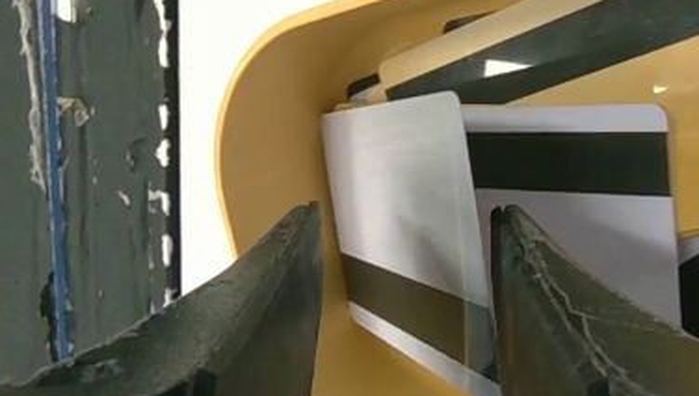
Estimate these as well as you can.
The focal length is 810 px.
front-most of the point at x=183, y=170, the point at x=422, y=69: the point at x=422, y=69
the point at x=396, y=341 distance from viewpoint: 0.188 metres
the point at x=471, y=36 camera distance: 0.172 metres
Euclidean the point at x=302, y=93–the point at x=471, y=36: 0.042 metres
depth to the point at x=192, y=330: 0.091 metres
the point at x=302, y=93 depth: 0.187 metres
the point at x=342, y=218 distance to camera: 0.196 metres
